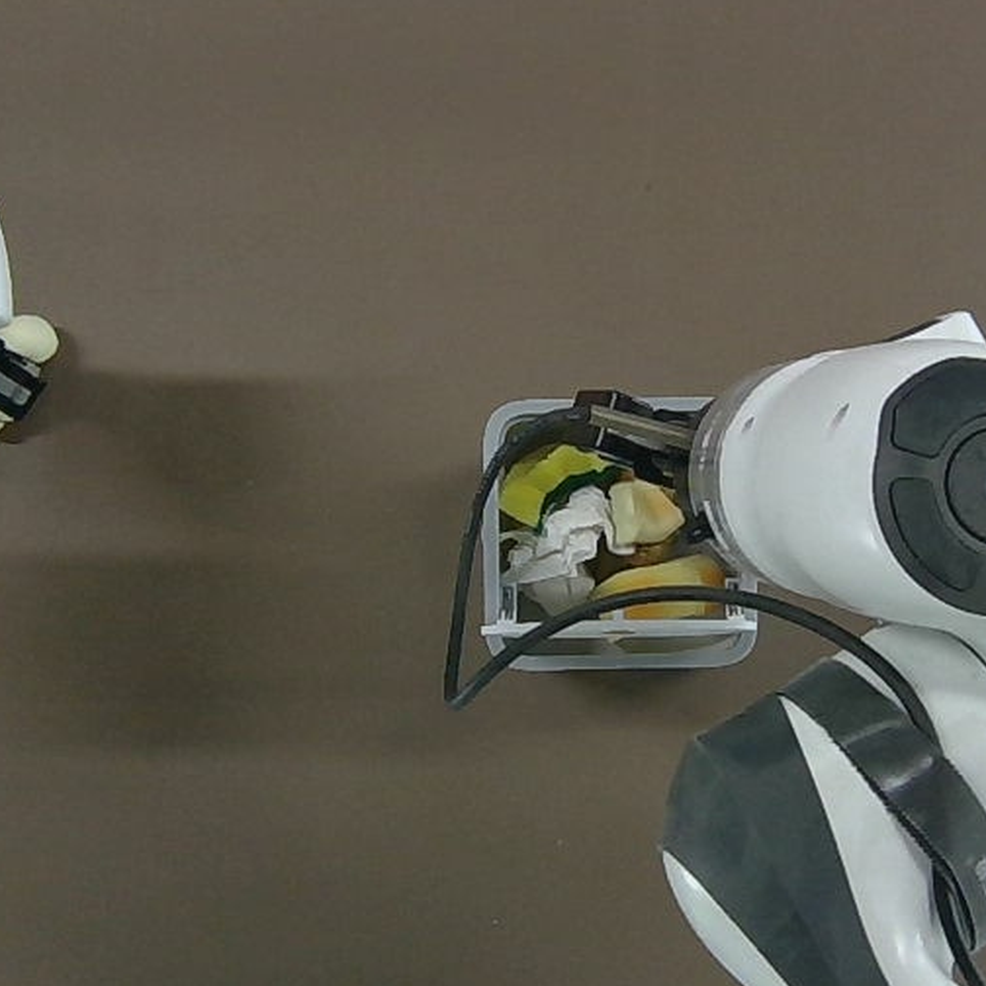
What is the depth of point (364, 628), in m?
0.849
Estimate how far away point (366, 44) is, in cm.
88.9
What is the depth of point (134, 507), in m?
0.853
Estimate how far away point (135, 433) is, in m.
0.859
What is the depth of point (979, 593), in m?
0.355
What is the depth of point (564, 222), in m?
0.878
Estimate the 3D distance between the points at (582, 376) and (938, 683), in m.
0.496
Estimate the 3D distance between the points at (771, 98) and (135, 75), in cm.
42.0
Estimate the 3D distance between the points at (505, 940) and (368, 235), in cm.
45.5
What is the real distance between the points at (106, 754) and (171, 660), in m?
0.069
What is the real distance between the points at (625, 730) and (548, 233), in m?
0.325
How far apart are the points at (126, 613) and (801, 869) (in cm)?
59.5
